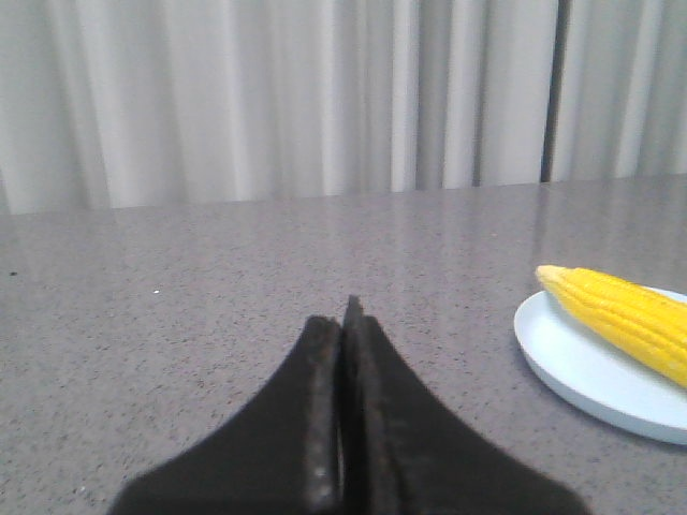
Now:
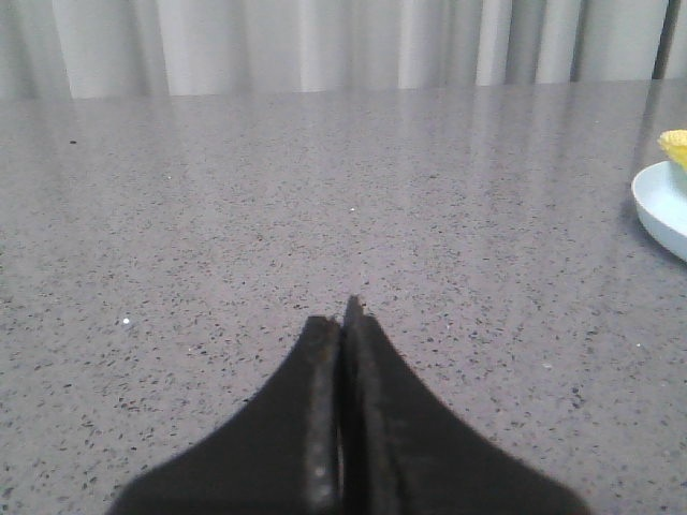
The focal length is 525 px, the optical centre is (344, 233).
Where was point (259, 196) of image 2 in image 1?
[193, 332]
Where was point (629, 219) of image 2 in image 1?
[514, 346]
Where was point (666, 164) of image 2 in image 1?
[543, 294]
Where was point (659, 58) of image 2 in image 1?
[546, 160]
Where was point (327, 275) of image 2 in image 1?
hidden
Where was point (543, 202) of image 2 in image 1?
[445, 329]
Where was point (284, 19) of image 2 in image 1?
[214, 132]
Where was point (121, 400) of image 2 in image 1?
out of view
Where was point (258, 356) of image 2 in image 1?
out of view
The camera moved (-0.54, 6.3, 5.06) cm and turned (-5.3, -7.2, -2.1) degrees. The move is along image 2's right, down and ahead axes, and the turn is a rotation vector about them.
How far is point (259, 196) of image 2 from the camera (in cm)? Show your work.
In image 1: (193, 332)
Lens distortion: small
Without the rotation = (193, 332) rotated by (5.3, 7.2, 2.1) degrees = (261, 276)
Parallax in y = 276 - 196 = 80 px
Pixels from centre = 276 - 233 = 43 px
Depth = (focal length * move down - pixels from centre * move ahead) / parallax = (525 * 6.3 - 43 * 5.06) / 80 = (3307.5 - 217.58) / 80 = 3089.92 / 80 = 38.6 cm
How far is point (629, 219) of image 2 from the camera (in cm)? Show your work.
In image 1: (514, 346)
Lens distortion: small
Without the rotation = (514, 346) rotated by (5.3, 7.2, 2.1) degrees = (583, 308)
Parallax in y = 308 - 219 = 89 px
Pixels from centre = 308 - 233 = 75 px
Depth = (focal length * move down - pixels from centre * move ahead) / parallax = (525 * 6.3 - 75 * 5.06) / 89 = (3307.5 - 379.5) / 89 = 2928 / 89 = 32.9 cm
